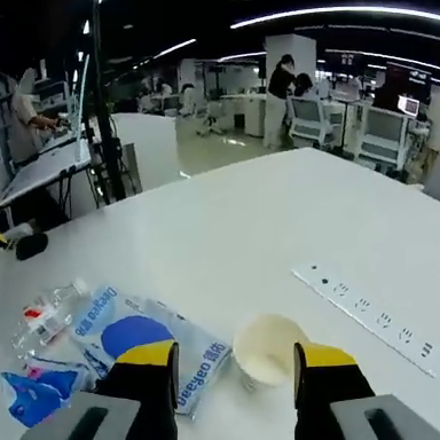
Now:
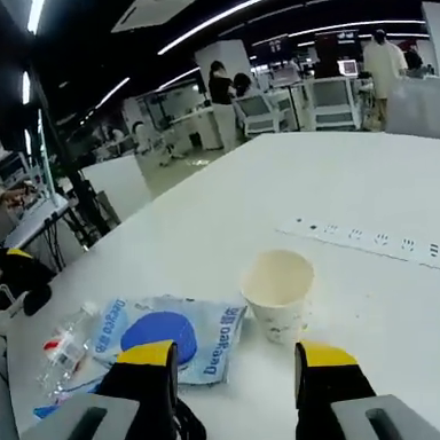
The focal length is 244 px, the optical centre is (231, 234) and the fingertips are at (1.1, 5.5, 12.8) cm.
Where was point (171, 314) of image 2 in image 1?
[159, 325]
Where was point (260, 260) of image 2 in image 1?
[259, 321]
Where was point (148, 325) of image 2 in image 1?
[134, 327]
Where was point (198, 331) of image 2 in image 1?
[182, 355]
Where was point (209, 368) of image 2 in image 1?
[179, 398]
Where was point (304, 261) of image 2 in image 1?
[300, 334]
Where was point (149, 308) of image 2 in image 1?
[139, 309]
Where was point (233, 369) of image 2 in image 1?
[203, 407]
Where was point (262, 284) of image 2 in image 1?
[254, 348]
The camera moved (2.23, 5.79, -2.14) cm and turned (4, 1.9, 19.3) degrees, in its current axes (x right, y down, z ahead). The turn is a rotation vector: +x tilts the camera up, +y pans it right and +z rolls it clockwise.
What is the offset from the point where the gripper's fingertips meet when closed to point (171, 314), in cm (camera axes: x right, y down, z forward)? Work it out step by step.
Same point in image 1: (159, 325)
Lens distortion: too large to triangulate
Estimated depth ~ 29.4 cm
Right of the camera ~ -7.7 cm
Down from the camera ~ 10.2 cm
From the fingertips = (right, down, depth) - fingertips = (-7.7, 10.2, 29.4) - (1.1, 5.5, 12.8) = (-8.8, 4.7, 16.6) cm
Would the fingertips close on that exact spot? no
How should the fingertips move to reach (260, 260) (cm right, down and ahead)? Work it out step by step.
Same point in image 1: (259, 321)
Lens distortion: small
With the camera's turn undone = (259, 321) rotated by (-4, -1.9, -19.3) degrees = (282, 327)
Shift in y = 327 - 260 = 67 px
Pixels from centre = 327 - 234 = 93 px
Depth = (focal length * move down - pixels from centre * move ahead) / shift = (244 * 5.79 - 93 * (-2.14)) / 67 = (1412.76 - (-199.02)) / 67 = 1611.78 / 67 = 24.1 cm
Right of the camera = (x - centre x) * depth / focal length = (260 - 231) * 24.1 / 244 = 2.9 cm
Down from the camera = (y - centre y) * depth / focal length = (260 - 234) * 24.1 / 244 = 2.6 cm
From the fingertips = (right, down, depth) - fingertips = (2.9, 2.6, 24.1) - (1.1, 5.5, 12.8) = (1.8, -2.9, 11.3) cm
Would the fingertips close on that exact spot? no
